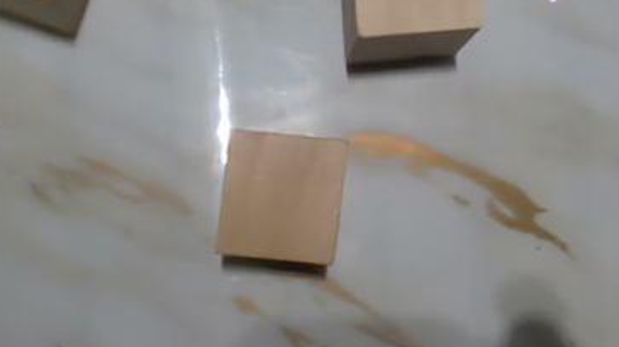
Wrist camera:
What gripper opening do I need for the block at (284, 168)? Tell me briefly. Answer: Just about 4.6 centimetres.
